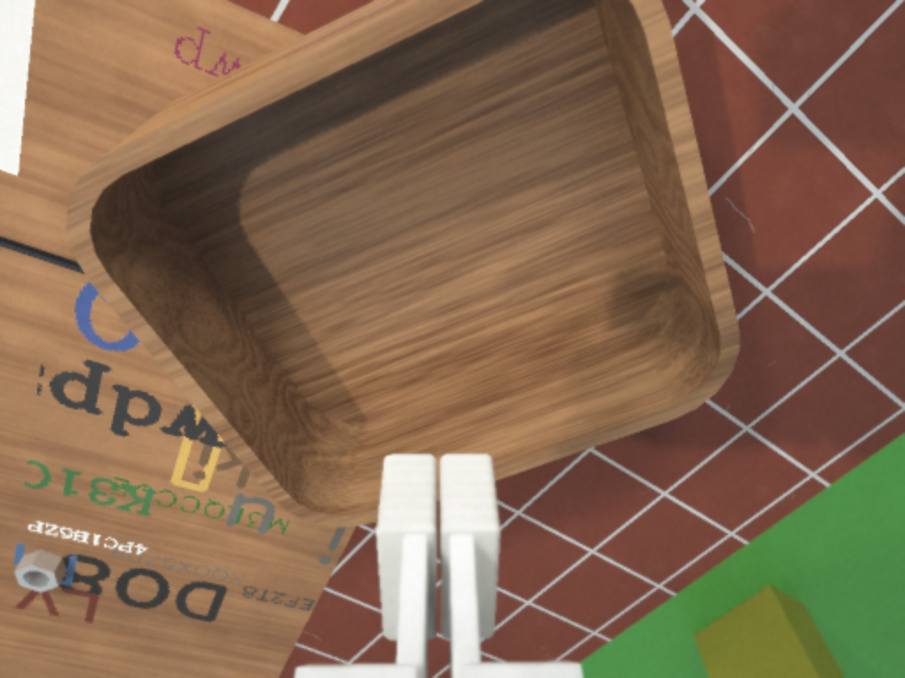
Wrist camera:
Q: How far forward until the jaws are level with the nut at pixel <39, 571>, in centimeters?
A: Around 11.7 cm forward.
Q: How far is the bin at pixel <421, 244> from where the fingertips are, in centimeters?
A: The bin at pixel <421, 244> is 12.0 cm away.
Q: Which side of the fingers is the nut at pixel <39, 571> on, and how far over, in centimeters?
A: From here, 17.2 cm left.
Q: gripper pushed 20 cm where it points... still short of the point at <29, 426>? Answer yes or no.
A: No
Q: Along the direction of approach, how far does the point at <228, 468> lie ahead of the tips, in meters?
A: 0.126 m or so.
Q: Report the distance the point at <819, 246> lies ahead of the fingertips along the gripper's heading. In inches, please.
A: Roughly 5.0 in.
